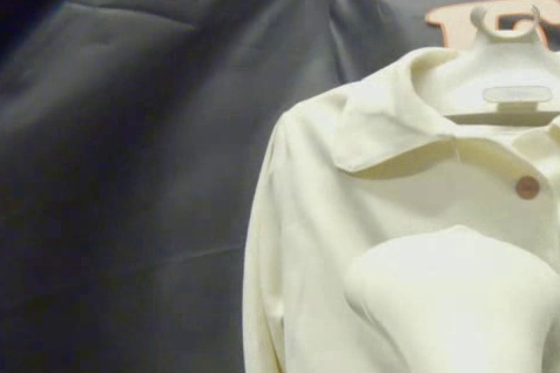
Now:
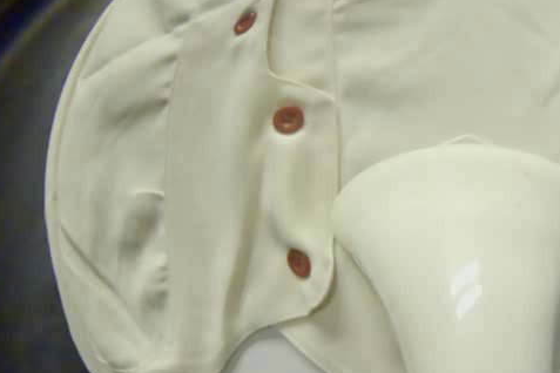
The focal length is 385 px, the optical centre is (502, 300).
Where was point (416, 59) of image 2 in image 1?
out of view
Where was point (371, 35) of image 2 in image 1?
out of view
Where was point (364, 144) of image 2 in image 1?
out of view
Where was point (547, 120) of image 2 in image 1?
out of view
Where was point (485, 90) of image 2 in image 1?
out of view
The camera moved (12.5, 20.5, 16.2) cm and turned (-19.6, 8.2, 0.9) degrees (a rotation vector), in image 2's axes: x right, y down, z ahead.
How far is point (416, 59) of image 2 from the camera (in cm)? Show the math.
In image 1: out of view, so can't triangulate
Depth by eye ≈ 14.1 cm
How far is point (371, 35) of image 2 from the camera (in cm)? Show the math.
In image 1: out of view, so can't triangulate
Depth by eye ≈ 13.1 cm
